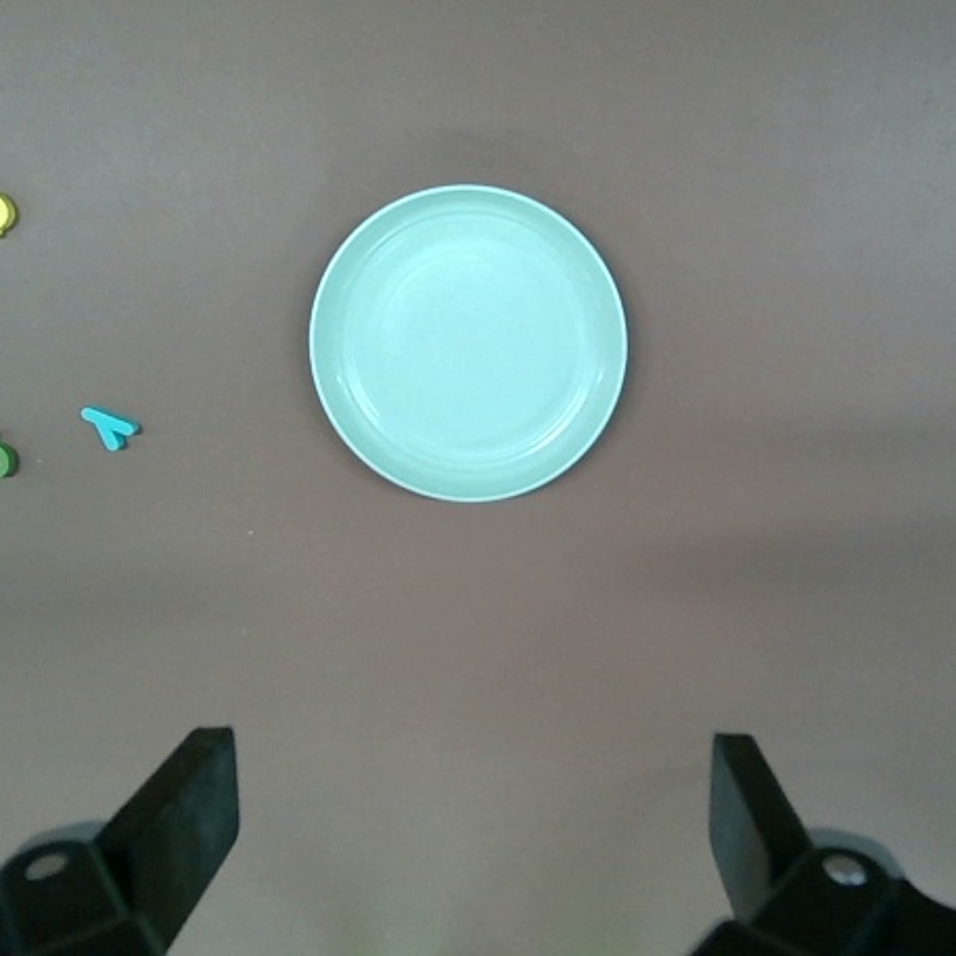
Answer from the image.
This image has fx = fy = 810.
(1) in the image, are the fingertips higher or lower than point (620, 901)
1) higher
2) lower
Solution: 1)
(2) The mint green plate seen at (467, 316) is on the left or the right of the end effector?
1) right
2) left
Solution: 2)
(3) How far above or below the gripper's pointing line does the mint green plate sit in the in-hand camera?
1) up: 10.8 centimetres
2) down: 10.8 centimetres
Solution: 1)
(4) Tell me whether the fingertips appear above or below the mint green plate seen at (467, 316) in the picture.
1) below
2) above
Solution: 1)
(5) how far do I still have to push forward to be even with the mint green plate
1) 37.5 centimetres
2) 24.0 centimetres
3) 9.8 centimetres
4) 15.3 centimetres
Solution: 1)
